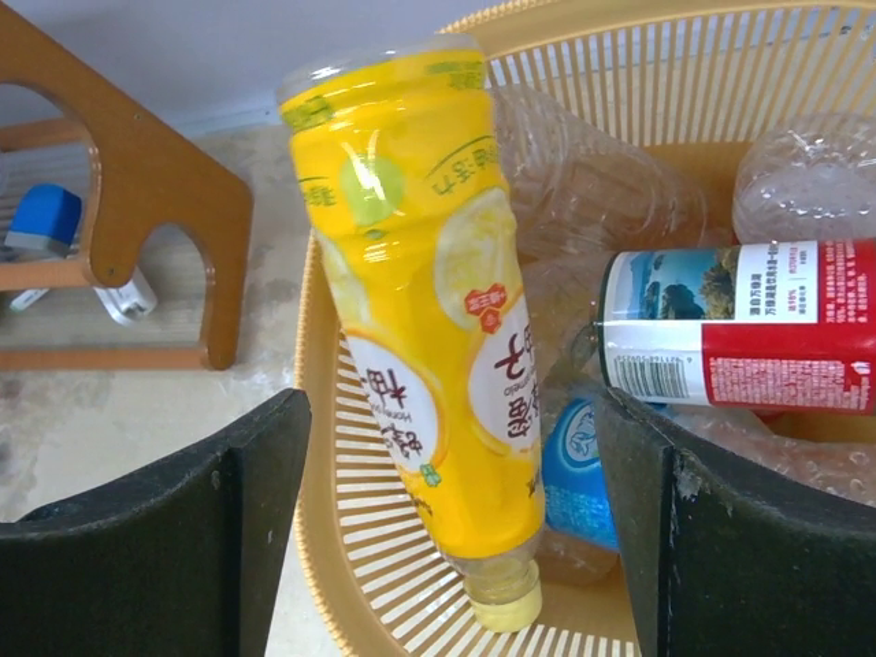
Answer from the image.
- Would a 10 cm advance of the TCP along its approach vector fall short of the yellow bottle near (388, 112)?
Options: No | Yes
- No
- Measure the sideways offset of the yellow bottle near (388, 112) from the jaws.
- left 17 mm
